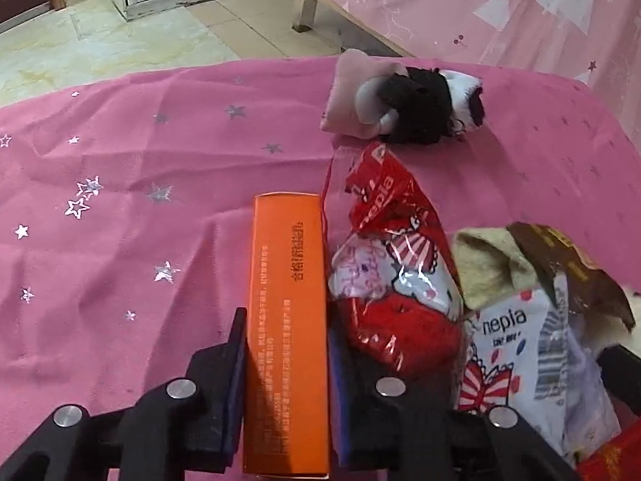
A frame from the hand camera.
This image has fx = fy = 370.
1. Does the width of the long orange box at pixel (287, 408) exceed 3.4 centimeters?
No.
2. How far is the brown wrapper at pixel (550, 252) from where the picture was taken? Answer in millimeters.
About 105 millimeters.
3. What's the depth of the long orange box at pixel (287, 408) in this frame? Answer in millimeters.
About 91 millimeters.
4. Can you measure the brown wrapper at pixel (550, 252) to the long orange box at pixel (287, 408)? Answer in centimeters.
About 10.1 centimeters.
